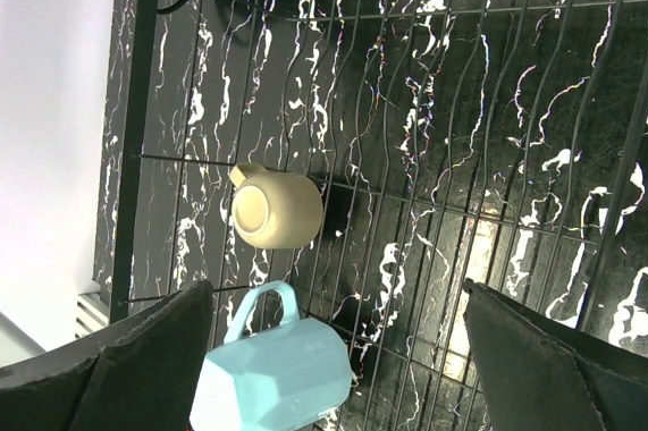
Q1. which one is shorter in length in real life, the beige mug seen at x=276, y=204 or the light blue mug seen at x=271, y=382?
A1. the beige mug

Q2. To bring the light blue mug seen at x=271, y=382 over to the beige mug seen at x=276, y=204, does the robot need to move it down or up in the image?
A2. up

